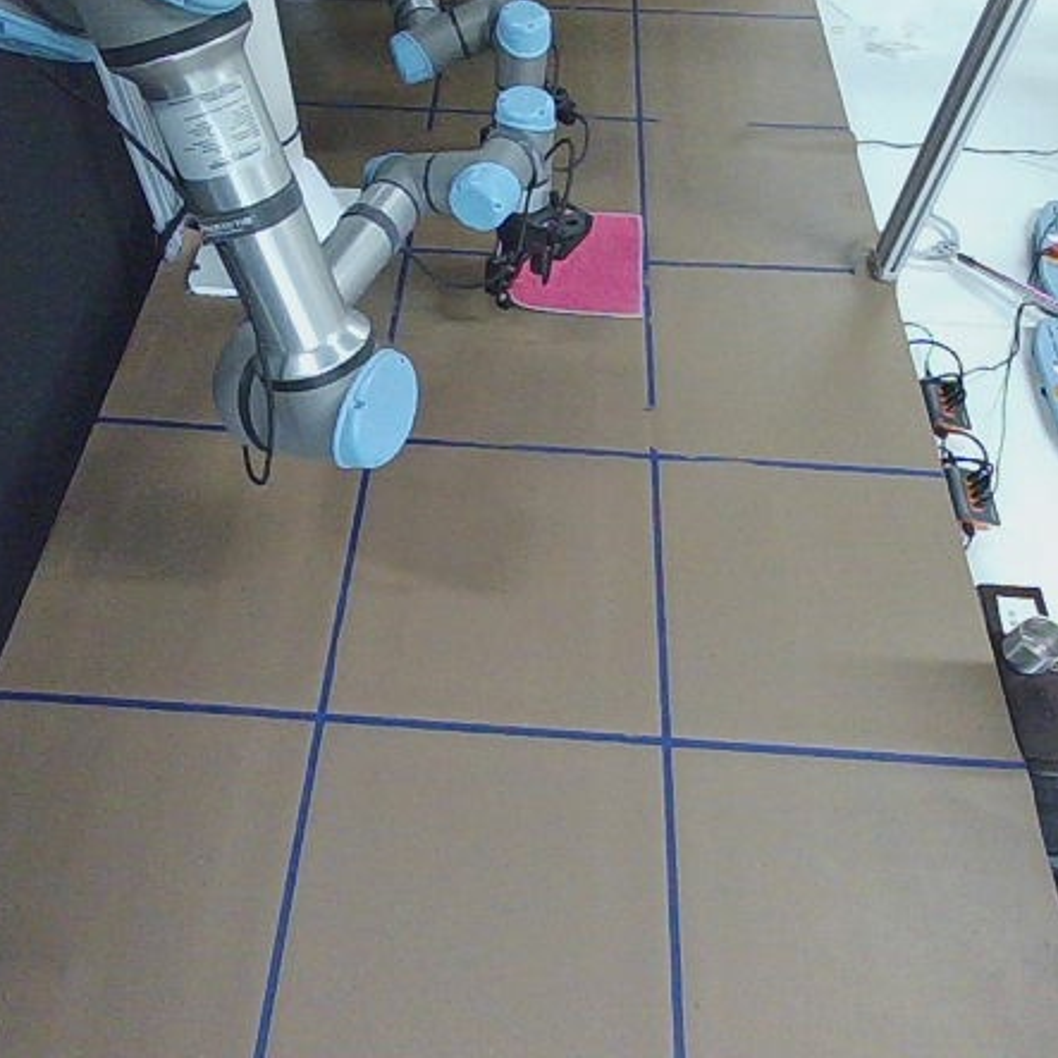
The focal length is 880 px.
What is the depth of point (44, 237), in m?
1.25
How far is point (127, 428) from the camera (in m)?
1.26
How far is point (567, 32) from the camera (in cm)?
186.8
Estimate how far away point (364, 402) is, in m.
0.81
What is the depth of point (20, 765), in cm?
98.9
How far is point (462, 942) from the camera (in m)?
0.89
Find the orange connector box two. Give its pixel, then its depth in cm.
(968, 478), 129.3 cm
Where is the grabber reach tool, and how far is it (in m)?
(935, 240), 1.631 m
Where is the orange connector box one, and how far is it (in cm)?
(946, 400), 137.2 cm
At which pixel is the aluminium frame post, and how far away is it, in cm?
(930, 173), 126.5 cm
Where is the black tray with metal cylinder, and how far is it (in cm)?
(1044, 705), 106.6 cm
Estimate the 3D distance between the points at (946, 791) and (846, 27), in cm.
181.8
